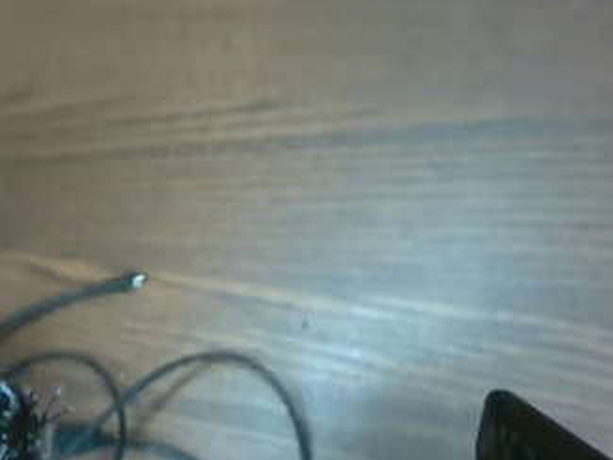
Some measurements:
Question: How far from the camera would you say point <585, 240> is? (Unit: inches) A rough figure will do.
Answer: I'd estimate 14 in.

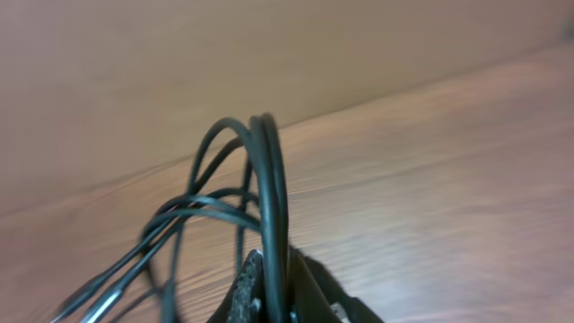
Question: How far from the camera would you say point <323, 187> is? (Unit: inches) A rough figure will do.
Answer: I'd estimate 20 in.

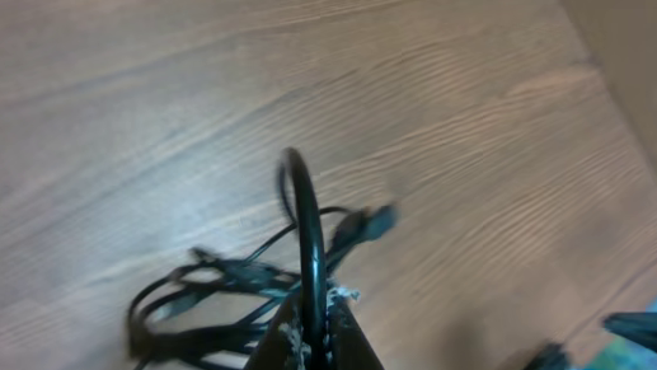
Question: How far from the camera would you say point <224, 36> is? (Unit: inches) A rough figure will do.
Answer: I'd estimate 21 in.

